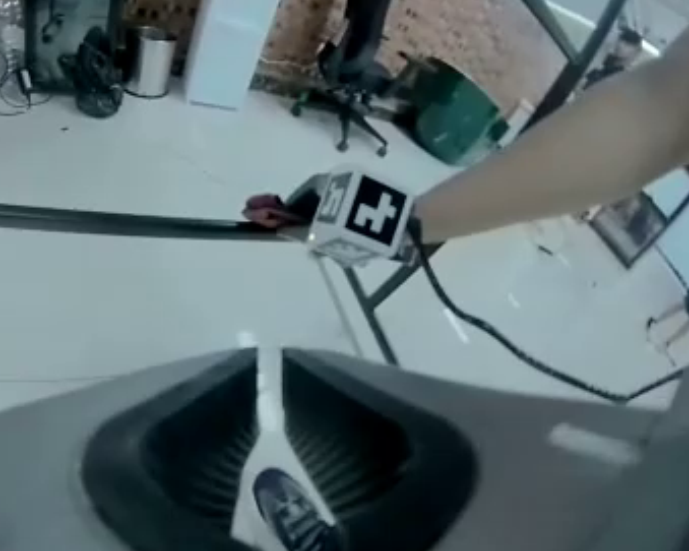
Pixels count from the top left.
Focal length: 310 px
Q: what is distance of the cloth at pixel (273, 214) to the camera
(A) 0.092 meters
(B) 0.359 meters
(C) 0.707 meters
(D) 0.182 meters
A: B
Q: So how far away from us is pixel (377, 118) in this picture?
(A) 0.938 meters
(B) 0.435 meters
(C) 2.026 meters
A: C
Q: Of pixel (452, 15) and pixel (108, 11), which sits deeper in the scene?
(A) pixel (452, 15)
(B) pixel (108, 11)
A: A
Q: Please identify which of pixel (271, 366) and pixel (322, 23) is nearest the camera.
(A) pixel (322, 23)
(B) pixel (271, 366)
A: B
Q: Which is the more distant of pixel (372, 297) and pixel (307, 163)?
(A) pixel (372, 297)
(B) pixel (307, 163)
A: B
